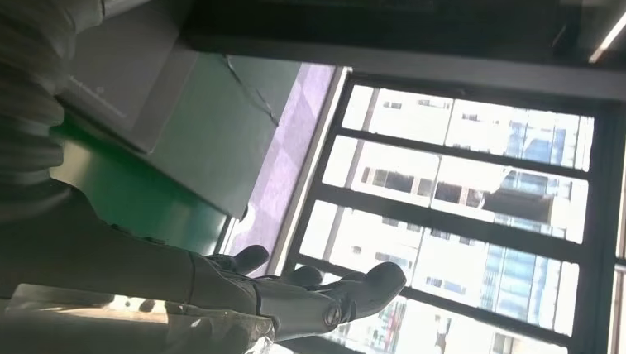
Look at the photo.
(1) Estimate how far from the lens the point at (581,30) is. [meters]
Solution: 0.263 m from the camera.
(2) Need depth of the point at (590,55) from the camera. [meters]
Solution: Somewhere near 0.260 m.
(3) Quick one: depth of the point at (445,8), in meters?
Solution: It's 0.295 m away.
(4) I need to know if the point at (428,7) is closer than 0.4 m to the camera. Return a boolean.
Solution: True
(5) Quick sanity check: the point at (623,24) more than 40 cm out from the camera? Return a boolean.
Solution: False
